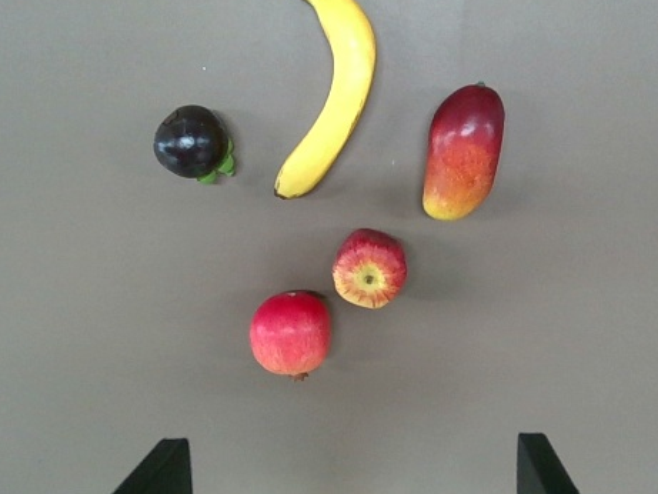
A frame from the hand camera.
Alignment to the red-and-yellow mango-like fruit at column 466, row 129, two components please: lateral and vertical. (Unit: inches)
right: 2.7 inches, up: 5.0 inches

Compared with the jaws, is the small dark purple fruit at column 193, row 146 on the left or the right?
left

Lateral offset, tool tip to the banana at column 346, row 24 in inches?
left: 1.1 inches

how far ahead along the gripper direction is the red-and-yellow mango-like fruit at column 466, row 129
(Unit: inches)
roughly 11.9 inches

